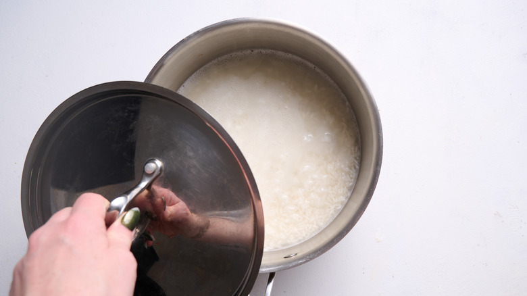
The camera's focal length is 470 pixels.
If I'm looking through this camera, how far away is the saucepan at (325, 63), in inches? No need to be exact.
Answer:
about 17in
